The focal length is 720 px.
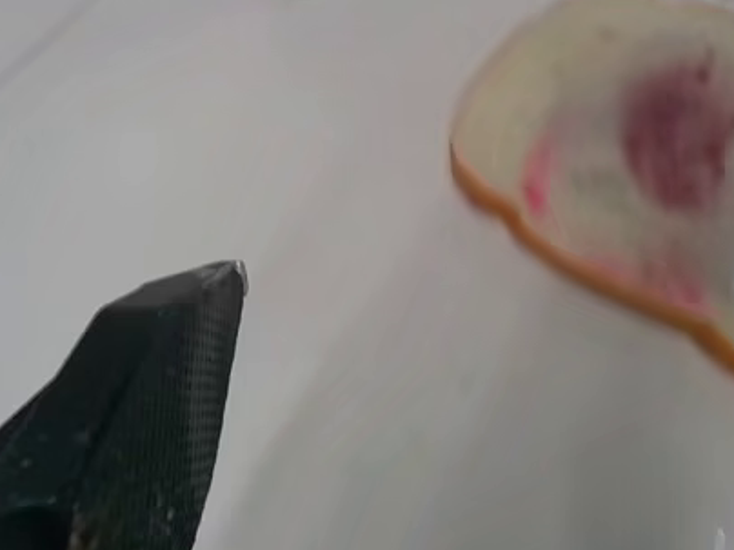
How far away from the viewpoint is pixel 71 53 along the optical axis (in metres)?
0.286

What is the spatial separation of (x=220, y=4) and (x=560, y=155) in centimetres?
15.4

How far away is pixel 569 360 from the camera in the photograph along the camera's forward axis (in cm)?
18.9

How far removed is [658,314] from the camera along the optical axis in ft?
0.594

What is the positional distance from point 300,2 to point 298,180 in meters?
0.081

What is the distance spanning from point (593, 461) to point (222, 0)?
0.216 metres

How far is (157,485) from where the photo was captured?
0.076 metres

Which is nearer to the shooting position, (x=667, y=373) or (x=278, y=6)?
(x=667, y=373)

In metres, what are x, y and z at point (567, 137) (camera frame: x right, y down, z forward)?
(0.058, -0.040, 0.202)

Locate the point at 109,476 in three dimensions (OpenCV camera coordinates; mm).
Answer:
(-23, 18, 68)

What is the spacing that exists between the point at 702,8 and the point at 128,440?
8.73 inches

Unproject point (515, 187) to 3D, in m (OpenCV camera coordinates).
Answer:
(0.042, -0.025, 0.200)

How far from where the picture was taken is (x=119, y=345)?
76 millimetres

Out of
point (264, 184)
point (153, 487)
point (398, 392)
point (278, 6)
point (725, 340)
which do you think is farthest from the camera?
point (278, 6)

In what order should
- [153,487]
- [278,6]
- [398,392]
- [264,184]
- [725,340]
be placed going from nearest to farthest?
[153,487] → [725,340] → [398,392] → [264,184] → [278,6]

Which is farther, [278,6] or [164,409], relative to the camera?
[278,6]

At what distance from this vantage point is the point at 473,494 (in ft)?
0.592

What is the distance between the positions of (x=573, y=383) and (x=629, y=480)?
0.027 metres

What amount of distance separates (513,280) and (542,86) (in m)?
0.060

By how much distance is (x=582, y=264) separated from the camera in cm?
18.8

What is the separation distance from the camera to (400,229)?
0.218 metres

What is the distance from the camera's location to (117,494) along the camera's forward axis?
6.9cm

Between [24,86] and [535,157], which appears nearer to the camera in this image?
[535,157]
